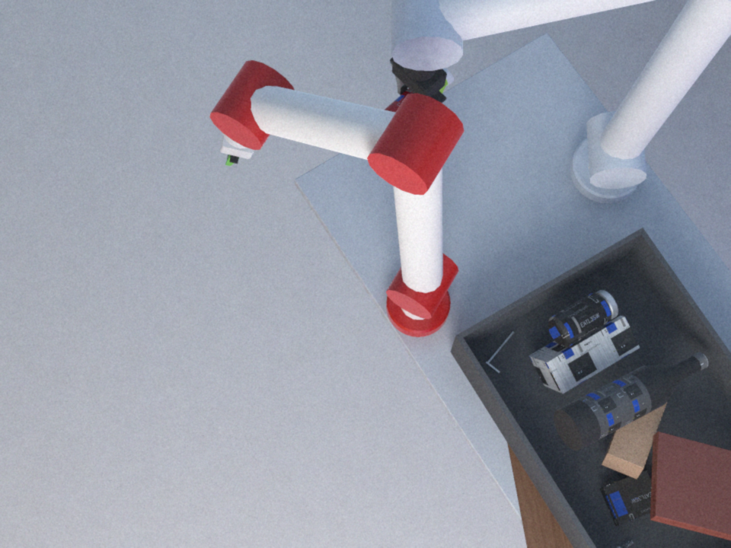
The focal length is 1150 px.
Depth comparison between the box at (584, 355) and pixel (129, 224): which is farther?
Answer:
pixel (129, 224)
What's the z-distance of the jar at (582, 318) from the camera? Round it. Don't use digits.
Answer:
seven feet
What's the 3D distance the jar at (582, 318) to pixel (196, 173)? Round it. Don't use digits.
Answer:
five feet
